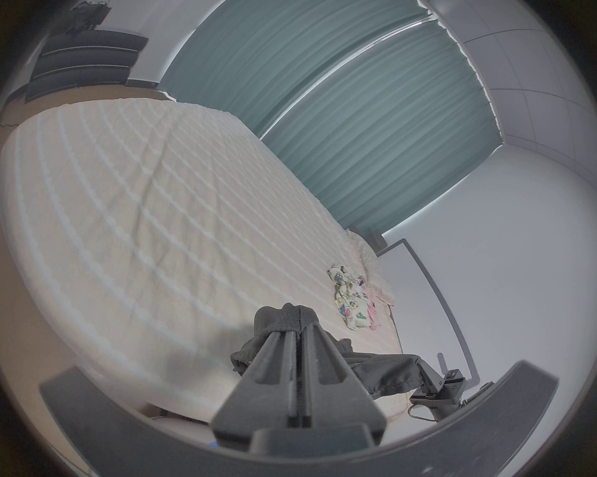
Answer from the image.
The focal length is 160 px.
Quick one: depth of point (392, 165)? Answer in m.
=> About 1.471 meters.
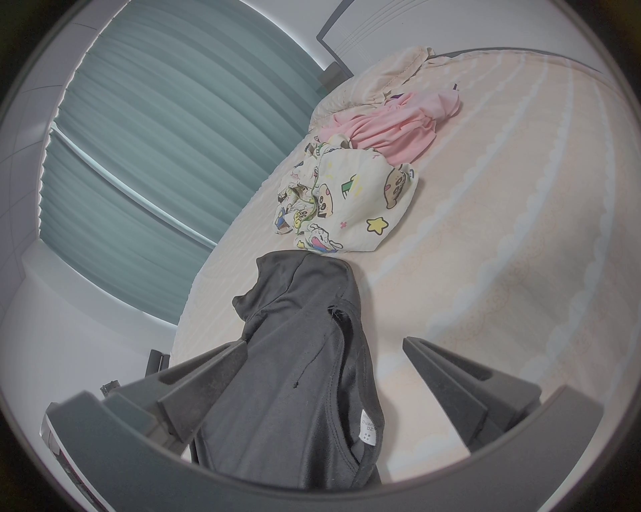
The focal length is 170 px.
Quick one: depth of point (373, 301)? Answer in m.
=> About 0.166 meters.
